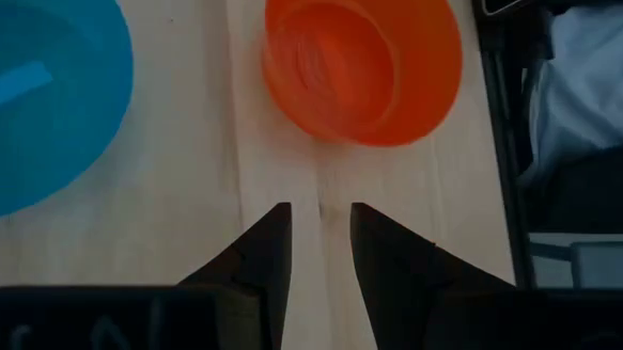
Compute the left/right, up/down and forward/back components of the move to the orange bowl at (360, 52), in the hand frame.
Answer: right by 34 millimeters, then up by 45 millimeters, then forward by 141 millimeters
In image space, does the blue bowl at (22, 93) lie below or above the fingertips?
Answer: above
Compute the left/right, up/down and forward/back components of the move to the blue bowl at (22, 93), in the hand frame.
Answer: left by 135 millimeters, then up by 31 millimeters, then forward by 62 millimeters
